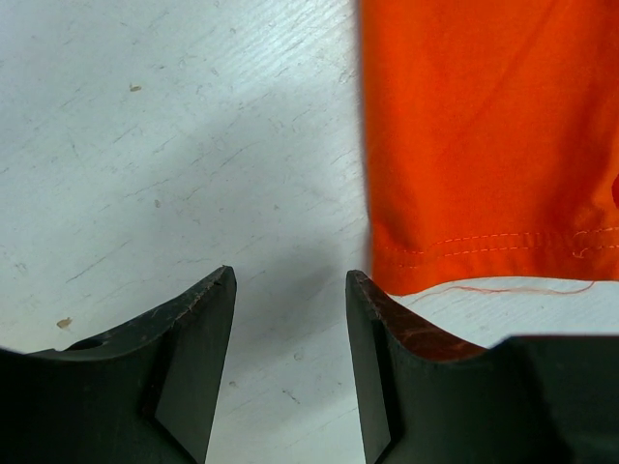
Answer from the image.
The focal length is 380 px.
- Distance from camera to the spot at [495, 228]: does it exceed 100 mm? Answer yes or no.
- yes
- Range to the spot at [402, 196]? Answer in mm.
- ~147 mm
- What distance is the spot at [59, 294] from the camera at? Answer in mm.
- ~161 mm
